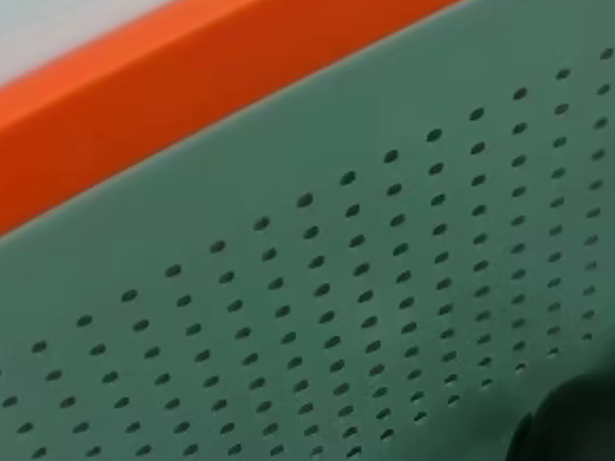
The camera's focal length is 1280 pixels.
How far does pixel (383, 81) lie from the point of view of this shot?
243 mm
Depth check: is pixel (446, 299) in front of pixel (100, 280) from the camera's point of view?
no
What is the depth value of pixel (313, 314)?
280 mm
